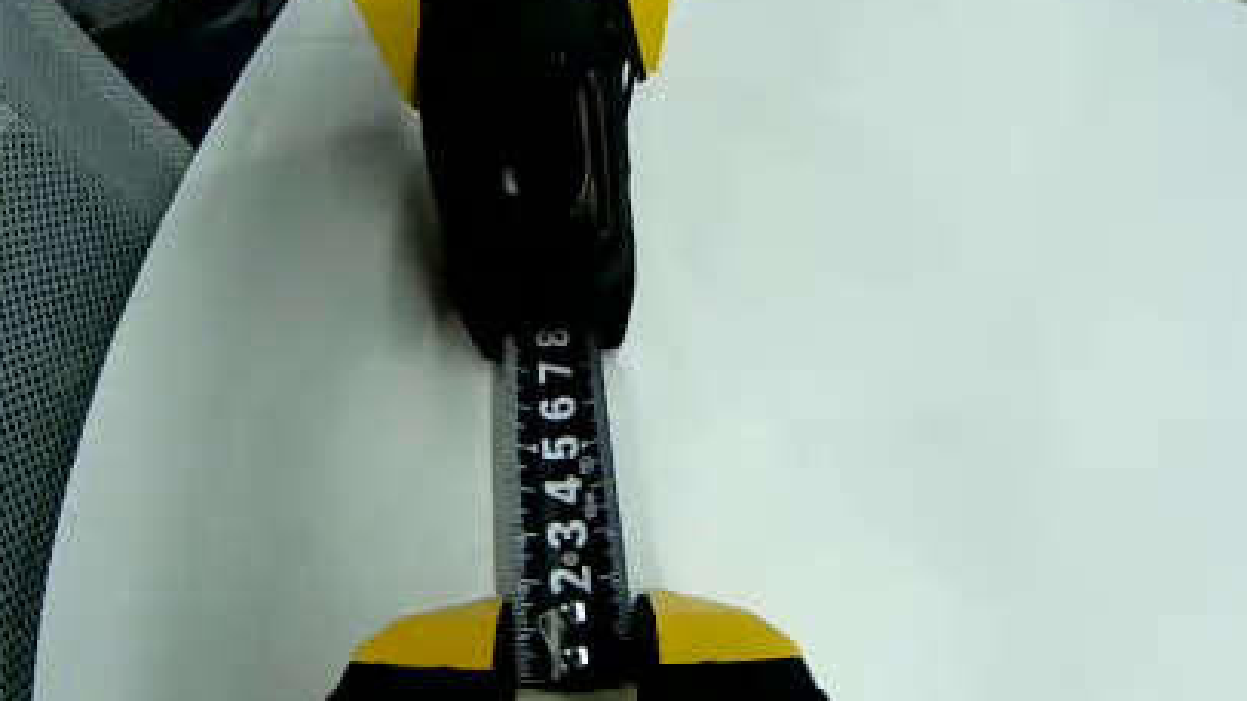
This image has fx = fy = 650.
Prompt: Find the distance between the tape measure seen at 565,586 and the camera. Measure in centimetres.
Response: around 11.2 centimetres

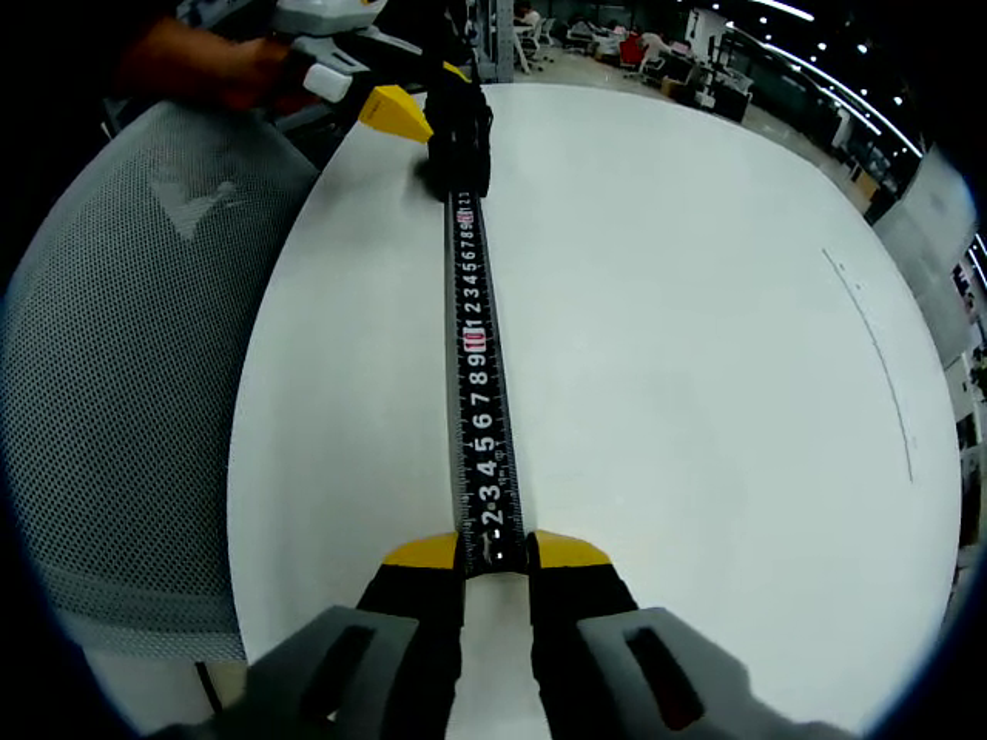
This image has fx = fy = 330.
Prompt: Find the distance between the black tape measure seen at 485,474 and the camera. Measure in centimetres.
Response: around 11.9 centimetres

